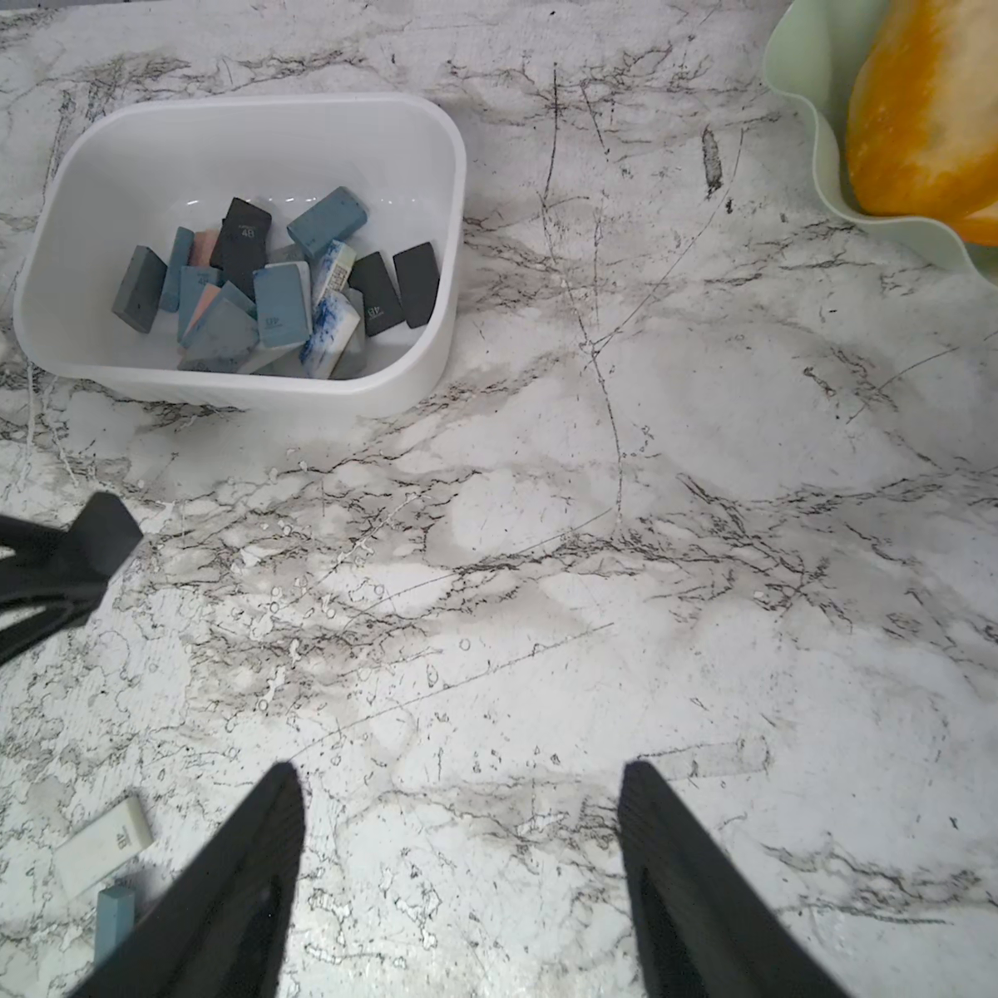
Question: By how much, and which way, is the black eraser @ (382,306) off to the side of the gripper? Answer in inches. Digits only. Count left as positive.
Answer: 2

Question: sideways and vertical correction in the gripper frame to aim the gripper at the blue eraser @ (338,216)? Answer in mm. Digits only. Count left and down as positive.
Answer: [83, -71]

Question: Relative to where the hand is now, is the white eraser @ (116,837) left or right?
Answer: left

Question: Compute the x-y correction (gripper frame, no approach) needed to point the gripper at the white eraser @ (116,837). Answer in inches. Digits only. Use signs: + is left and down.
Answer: [7, 8]

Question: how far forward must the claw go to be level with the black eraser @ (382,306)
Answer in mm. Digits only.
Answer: 282

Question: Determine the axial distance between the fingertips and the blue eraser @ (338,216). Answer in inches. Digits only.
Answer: 13

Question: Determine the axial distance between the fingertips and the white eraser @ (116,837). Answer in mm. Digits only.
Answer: 117

